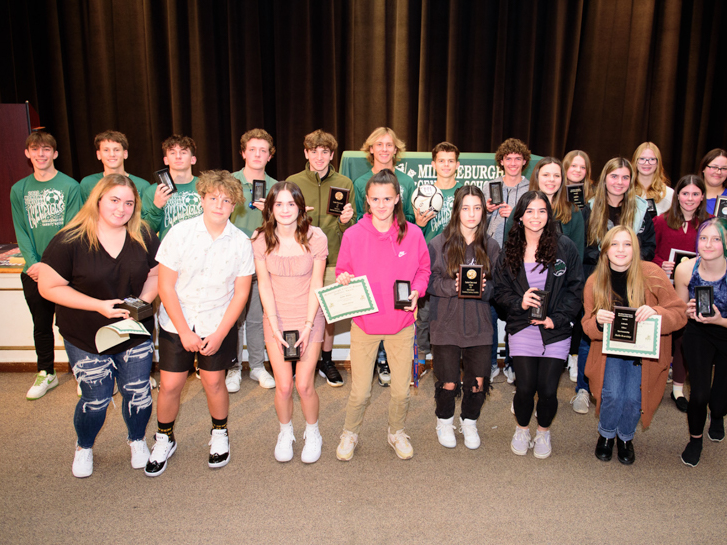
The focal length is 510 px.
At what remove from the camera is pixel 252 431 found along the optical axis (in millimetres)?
3165

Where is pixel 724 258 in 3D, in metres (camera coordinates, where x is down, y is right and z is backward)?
(-0.07, 1.91, -2.69)

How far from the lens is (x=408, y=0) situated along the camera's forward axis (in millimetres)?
6021

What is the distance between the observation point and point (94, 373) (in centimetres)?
250

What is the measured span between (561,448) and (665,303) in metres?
1.01

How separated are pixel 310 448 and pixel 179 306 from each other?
105 cm

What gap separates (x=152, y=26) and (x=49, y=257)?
453cm

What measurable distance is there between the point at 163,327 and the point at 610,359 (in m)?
2.33

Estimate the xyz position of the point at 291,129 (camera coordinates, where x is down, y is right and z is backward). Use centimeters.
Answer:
(-173, -87, -625)

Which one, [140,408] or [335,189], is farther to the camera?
[335,189]

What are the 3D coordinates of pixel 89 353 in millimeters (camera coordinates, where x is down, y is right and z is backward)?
(385, -1302, -2477)

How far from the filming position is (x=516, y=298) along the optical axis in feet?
8.97

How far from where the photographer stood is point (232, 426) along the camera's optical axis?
3.22 meters

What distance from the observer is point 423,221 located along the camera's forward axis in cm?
344

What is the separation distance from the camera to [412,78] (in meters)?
6.27

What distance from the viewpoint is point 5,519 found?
239cm

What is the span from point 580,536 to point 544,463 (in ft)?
1.86

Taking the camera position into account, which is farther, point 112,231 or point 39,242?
point 39,242

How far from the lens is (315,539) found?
2.28 meters

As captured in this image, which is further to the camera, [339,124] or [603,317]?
[339,124]

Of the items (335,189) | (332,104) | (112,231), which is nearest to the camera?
(112,231)

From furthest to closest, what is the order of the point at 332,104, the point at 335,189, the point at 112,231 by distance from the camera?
1. the point at 332,104
2. the point at 335,189
3. the point at 112,231

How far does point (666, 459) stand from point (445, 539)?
1462 mm
